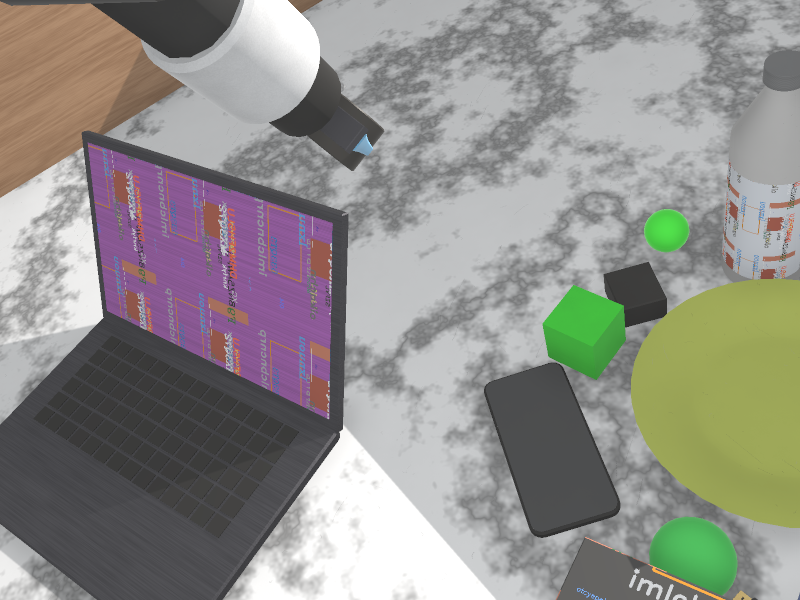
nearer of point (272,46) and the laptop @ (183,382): Point (272,46)
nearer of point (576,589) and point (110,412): Point (576,589)
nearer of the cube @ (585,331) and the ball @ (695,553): The ball
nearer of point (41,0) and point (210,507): Point (41,0)
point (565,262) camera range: 798 millimeters
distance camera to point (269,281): 709 millimeters
